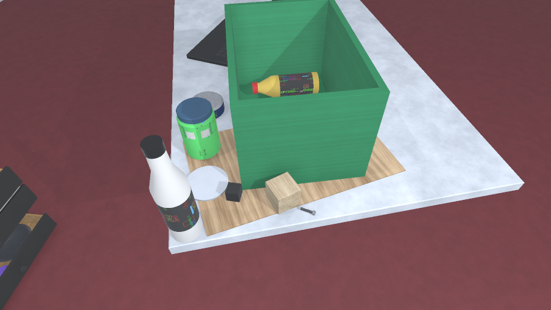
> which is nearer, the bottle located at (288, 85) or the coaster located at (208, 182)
coaster
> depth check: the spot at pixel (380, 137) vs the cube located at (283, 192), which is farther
spot at pixel (380, 137)
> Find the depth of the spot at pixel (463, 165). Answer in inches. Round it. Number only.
28
